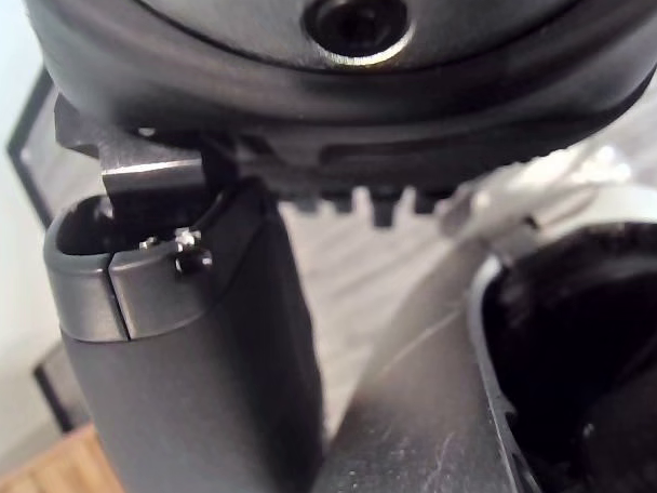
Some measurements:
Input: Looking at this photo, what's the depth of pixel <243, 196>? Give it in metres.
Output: 0.060 m
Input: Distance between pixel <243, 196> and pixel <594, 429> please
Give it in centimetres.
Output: 12.0 cm
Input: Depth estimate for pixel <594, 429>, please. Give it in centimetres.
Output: 9.6 cm
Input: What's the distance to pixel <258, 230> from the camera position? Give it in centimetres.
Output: 6.2 cm
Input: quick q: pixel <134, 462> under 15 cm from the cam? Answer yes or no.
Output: yes
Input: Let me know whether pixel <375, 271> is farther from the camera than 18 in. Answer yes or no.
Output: yes
